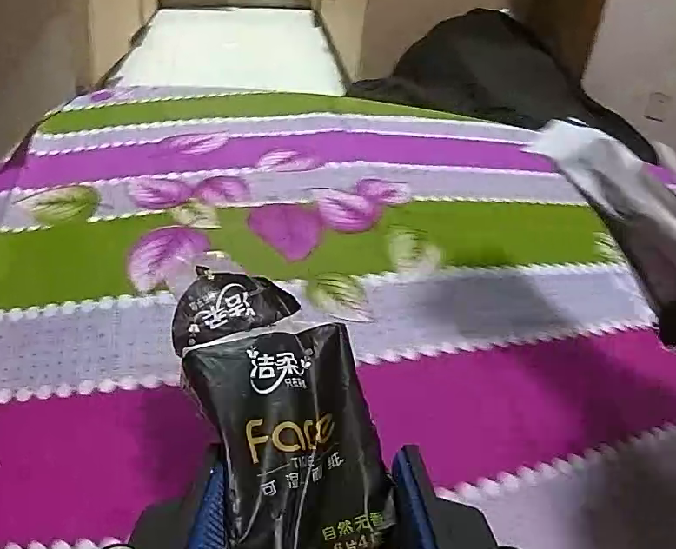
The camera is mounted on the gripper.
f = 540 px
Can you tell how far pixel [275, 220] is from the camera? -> roughly 291 millimeters
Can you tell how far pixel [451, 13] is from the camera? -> roughly 1462 millimeters
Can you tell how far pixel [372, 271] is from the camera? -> roughly 269 millimeters
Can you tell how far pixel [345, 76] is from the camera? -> roughly 1829 millimeters
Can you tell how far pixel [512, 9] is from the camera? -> roughly 1455 millimeters
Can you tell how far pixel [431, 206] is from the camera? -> roughly 323 millimeters
